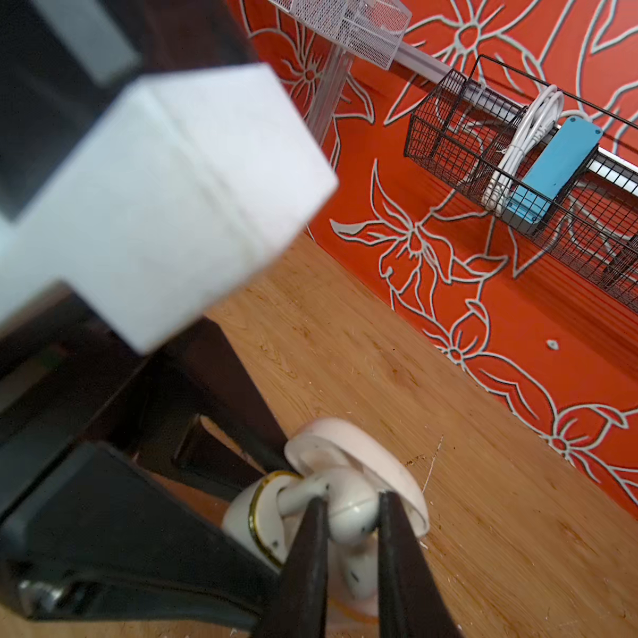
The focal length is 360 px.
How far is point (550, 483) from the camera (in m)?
0.564
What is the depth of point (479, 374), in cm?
72.5
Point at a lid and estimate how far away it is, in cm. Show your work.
Pixel: (345, 442)
Opposite edges: (298, 433), (425, 502)
Size in pixels = sqrt((425 - 298)^2 + (502 - 433)^2) = 145 px
Physical size: about 4.8 cm
Depth = focal length * physical size / size in pixels = 360 * 4.8 / 145 = 11.9 cm
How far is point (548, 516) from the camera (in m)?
0.506
